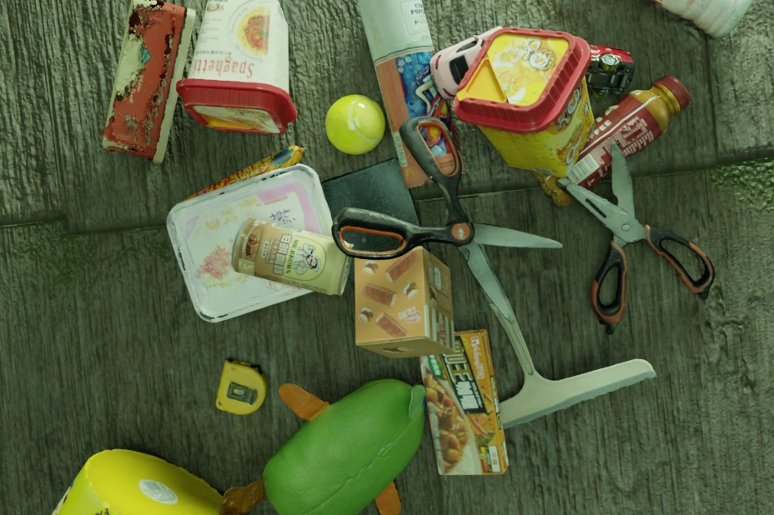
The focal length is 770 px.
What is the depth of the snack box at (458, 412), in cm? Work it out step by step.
Edges: (455, 332), (479, 474)
Physical size: about 15.7 cm
Apparent size = sqrt((479 - 455)^2 + (474 - 332)^2) = 144 px
Depth = focal length * physical size / apparent size = 770 * 15.7 / 144 = 84.0 cm
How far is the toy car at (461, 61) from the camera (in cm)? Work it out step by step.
Edges: (498, 26), (447, 99)
Physical size: about 9.4 cm
Apparent size = sqrt((498 - 447)^2 + (99 - 26)^2) = 89 px
Depth = focal length * physical size / apparent size = 770 * 9.4 / 89 = 81.3 cm
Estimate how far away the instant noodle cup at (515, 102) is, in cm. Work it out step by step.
Edges: (523, 28), (523, 169)
Physical size: about 14.2 cm
Apparent size = 169 - 28 = 141 px
Depth = focal length * physical size / apparent size = 770 * 14.2 / 141 = 77.5 cm
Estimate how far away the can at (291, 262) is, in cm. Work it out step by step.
Edges: (233, 242), (349, 270)
Physical size: about 12.2 cm
Apparent size = sqrt((349 - 233)^2 + (270 - 242)^2) = 119 px
Depth = focal length * physical size / apparent size = 770 * 12.2 / 119 = 78.9 cm
